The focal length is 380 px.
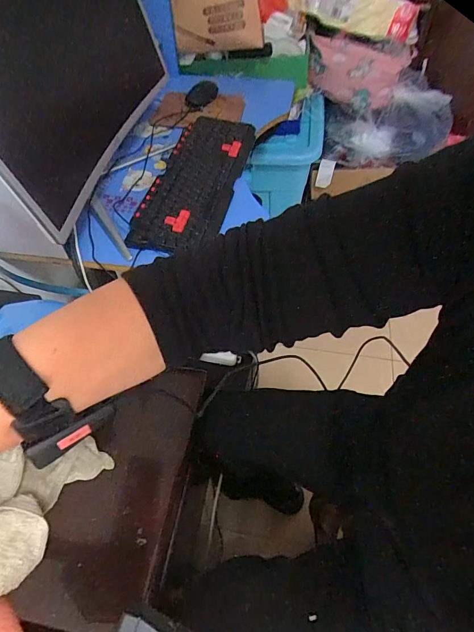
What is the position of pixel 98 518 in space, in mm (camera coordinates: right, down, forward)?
(-213, 309, 588)

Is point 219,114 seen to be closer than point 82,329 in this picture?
No

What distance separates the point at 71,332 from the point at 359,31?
157.0cm

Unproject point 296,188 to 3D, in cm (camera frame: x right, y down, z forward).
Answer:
(20.6, -44.0, 133.3)

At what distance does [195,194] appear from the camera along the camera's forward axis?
0.733 meters

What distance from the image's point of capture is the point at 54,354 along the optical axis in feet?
0.777

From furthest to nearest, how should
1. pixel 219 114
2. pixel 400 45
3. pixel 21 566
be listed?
pixel 400 45 > pixel 219 114 > pixel 21 566

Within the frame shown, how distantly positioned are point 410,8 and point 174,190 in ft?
3.975

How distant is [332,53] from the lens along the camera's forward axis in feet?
4.363

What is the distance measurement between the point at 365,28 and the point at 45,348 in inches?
62.30

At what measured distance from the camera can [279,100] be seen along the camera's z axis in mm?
1176

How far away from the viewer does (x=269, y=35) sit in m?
1.108

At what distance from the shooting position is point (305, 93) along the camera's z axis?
4.331ft

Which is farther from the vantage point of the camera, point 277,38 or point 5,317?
point 277,38

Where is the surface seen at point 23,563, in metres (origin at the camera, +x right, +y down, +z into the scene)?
(-0.159, 0.184, 0.286)

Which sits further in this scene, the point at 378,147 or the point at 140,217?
the point at 378,147

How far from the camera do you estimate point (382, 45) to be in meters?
1.347

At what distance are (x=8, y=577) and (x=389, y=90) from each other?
1.708 metres

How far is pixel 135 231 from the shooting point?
26.28 inches

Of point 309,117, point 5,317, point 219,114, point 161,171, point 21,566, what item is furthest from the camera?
point 309,117

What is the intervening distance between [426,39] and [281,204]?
0.881m

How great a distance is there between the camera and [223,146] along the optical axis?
0.821m

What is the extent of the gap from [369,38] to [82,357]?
158.9 centimetres
